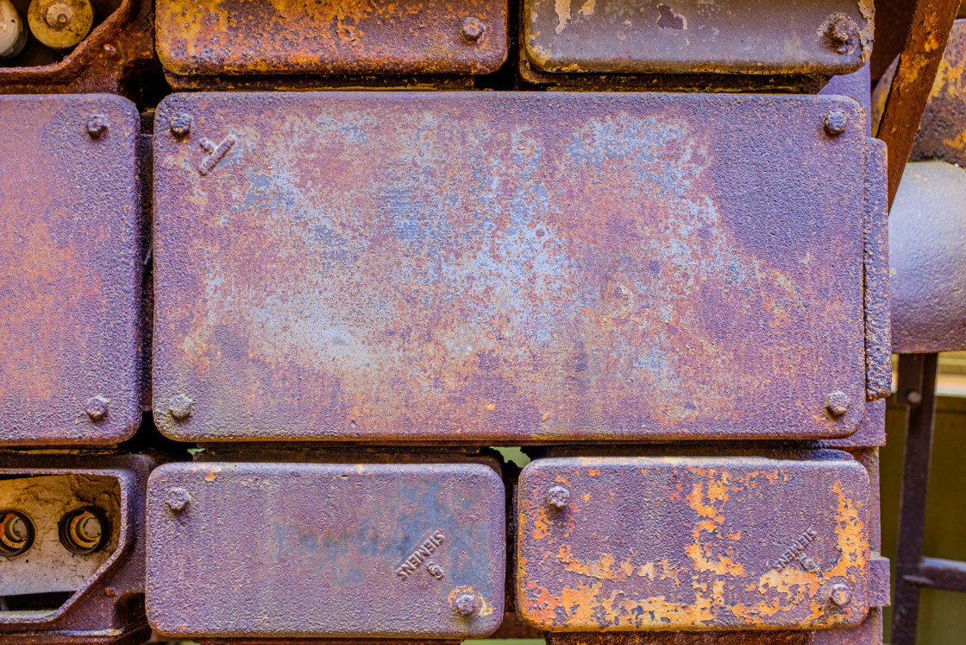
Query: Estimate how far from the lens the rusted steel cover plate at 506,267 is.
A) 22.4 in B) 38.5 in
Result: A
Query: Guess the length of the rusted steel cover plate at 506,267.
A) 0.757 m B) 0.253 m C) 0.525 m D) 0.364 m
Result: C
